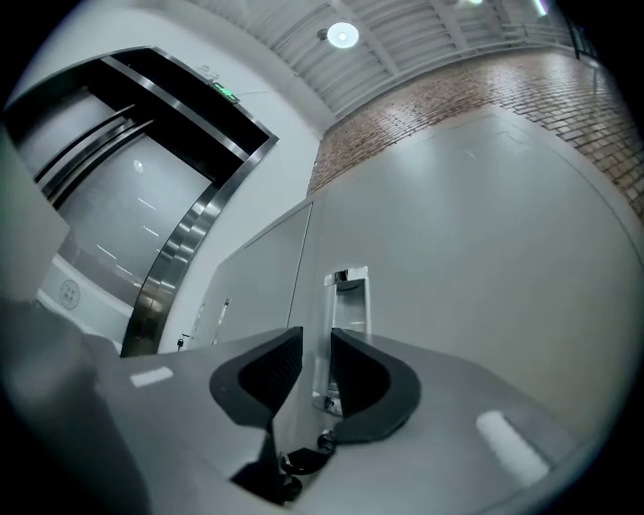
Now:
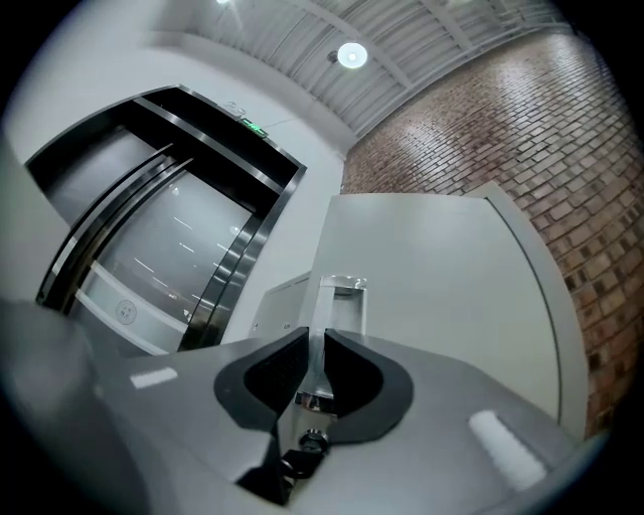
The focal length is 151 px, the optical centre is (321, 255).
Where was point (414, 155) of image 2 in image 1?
[393, 133]
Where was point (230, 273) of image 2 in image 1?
[178, 247]
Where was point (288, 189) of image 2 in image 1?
[254, 158]
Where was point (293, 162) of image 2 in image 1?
[264, 131]
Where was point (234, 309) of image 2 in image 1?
[181, 287]
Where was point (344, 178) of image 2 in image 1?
[319, 155]
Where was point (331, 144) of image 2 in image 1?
[308, 121]
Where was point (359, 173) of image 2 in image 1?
[335, 150]
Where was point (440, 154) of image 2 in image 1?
[420, 132]
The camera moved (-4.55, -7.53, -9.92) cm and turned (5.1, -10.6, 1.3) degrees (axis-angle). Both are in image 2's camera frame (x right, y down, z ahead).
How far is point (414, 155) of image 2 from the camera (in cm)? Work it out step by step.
Same point in image 1: (393, 133)
Lens distortion: too large to triangulate
Estimated depth ≈ 105.3 cm
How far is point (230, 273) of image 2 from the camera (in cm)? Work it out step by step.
Same point in image 1: (178, 247)
Lens distortion: too large to triangulate
Estimated depth ≈ 88.4 cm
